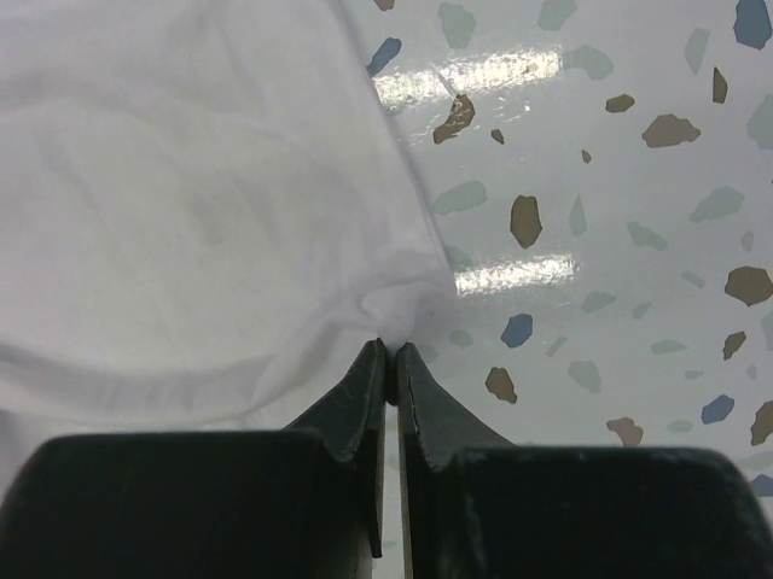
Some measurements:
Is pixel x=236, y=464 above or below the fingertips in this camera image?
below
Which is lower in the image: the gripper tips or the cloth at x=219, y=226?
the gripper tips
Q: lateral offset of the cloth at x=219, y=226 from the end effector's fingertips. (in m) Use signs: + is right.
-0.068
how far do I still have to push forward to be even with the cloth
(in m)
0.058
